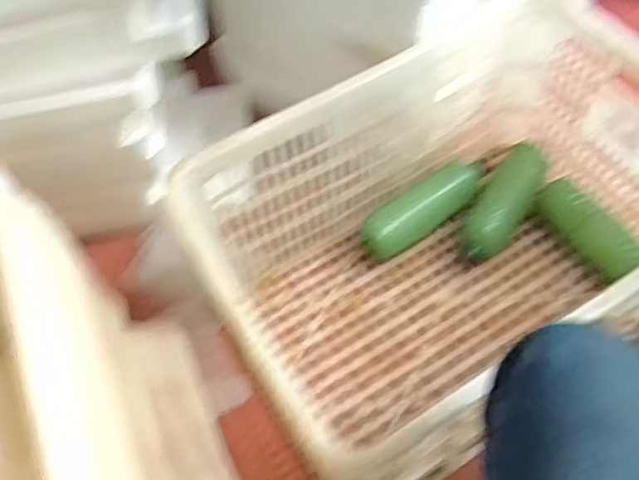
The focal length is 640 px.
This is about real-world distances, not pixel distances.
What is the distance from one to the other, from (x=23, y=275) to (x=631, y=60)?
0.742 metres

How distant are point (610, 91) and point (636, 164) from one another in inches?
4.09

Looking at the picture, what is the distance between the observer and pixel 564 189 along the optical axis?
37.23 inches

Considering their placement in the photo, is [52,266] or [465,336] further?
[465,336]

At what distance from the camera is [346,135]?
84.5 cm

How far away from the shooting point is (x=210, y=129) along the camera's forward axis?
114.3 centimetres

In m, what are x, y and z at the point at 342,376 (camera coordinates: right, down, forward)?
(0.032, 0.193, 0.902)

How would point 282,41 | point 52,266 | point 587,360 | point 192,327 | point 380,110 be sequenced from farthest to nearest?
1. point 282,41
2. point 192,327
3. point 380,110
4. point 52,266
5. point 587,360

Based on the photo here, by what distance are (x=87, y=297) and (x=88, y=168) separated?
0.203 metres

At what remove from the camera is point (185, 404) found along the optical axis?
906 mm

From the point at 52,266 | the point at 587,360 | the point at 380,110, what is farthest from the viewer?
the point at 380,110

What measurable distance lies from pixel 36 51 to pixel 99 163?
16.1 cm

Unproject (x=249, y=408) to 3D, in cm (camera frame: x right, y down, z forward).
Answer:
(-10.2, 24.7, 93.4)

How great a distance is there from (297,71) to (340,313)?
0.425 metres

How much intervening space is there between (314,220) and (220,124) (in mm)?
318

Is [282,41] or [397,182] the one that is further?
[282,41]

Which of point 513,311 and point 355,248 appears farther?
point 355,248

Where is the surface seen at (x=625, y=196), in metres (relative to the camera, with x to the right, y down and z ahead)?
(0.433, -0.062, 0.905)

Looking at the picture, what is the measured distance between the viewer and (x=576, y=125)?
916 millimetres

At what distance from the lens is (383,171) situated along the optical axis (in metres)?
0.956

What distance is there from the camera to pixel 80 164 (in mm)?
878

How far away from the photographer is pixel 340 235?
1010 mm

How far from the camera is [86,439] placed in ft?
1.832
